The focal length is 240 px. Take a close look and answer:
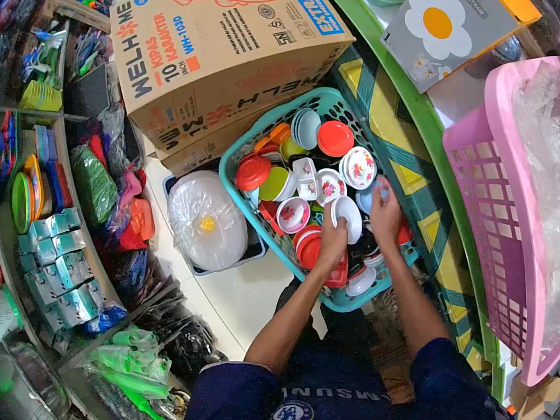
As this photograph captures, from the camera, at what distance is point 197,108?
330 mm

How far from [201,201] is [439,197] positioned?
585mm

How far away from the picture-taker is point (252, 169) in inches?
19.80

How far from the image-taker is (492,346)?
10.57 inches

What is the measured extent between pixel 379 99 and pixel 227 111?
271mm

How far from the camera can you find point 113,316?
79.7 centimetres

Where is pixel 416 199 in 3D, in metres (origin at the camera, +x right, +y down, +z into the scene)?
(0.242, -0.018, 0.386)

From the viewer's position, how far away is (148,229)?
1279 millimetres

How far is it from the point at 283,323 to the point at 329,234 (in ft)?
0.614

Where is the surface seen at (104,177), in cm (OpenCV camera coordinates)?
(-96.2, -16.7, 106.6)

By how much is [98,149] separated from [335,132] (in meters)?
1.364

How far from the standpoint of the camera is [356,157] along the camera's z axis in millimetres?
545

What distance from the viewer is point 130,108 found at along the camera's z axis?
230 mm

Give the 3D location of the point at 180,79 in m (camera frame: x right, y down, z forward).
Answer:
(-0.123, -0.153, 0.243)

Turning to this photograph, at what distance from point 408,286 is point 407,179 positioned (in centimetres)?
19.7

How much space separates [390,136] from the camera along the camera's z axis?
1.241ft

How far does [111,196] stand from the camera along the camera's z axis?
41.89 inches

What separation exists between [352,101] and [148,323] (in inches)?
51.41
